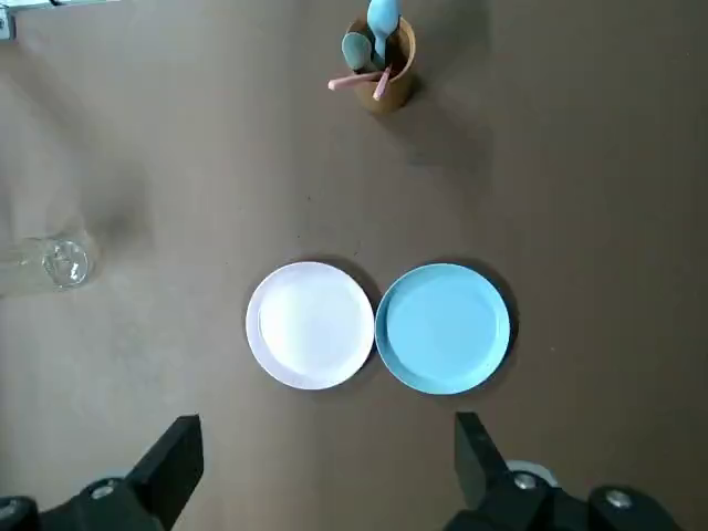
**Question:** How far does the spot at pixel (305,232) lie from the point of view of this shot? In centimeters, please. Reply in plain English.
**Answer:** The camera is separated from the spot at pixel (305,232) by 61.1 cm.

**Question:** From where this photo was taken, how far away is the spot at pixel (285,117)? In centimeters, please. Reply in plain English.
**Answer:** The z-distance from the camera to the spot at pixel (285,117) is 59.7 cm.

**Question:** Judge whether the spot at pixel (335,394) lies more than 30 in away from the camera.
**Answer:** nope

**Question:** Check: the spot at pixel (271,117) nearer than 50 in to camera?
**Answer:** yep

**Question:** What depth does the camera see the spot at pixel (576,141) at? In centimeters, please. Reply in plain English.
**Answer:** The depth of the spot at pixel (576,141) is 56.2 cm.

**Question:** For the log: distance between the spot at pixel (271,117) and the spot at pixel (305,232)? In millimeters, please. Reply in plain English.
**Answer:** The direct distance between the spot at pixel (271,117) and the spot at pixel (305,232) works out to 168 mm.

